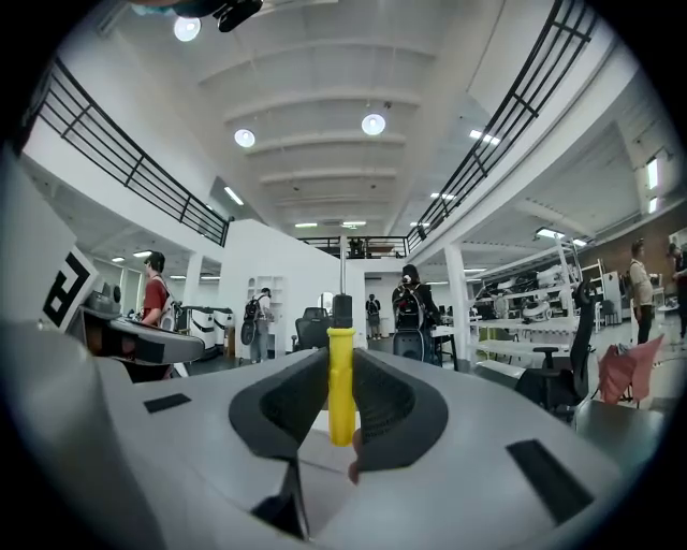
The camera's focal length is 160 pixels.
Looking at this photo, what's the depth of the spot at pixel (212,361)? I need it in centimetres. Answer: 229.6 cm
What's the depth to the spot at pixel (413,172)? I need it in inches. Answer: 163.5 in
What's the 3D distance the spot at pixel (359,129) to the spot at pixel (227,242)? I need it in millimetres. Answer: 4860 mm
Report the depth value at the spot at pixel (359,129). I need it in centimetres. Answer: 370.4 cm
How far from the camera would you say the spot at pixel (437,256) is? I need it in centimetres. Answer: 361.9 cm
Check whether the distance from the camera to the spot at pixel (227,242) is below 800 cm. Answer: Yep
